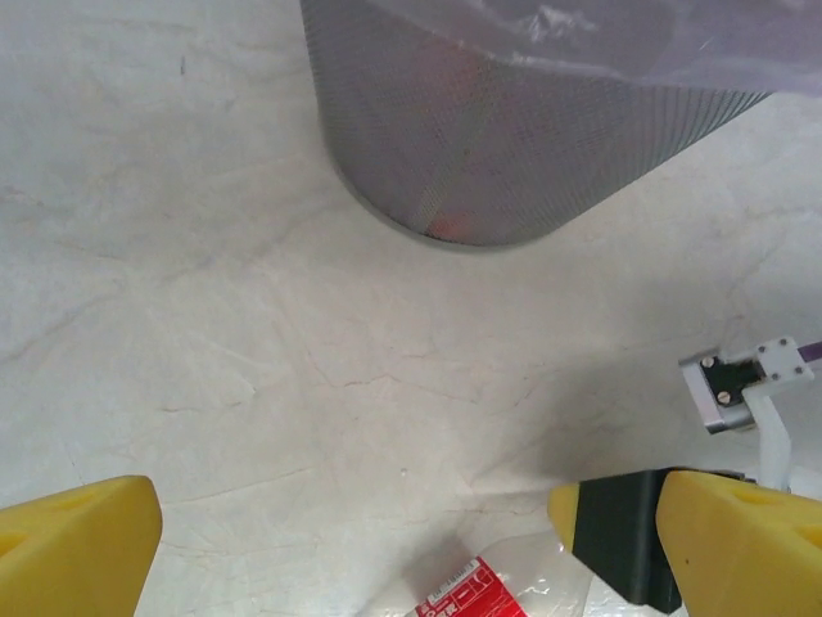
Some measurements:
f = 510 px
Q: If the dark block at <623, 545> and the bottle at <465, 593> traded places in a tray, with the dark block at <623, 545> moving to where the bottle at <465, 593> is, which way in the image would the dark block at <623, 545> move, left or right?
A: left
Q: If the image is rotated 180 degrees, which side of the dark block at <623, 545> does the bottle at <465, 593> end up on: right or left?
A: right
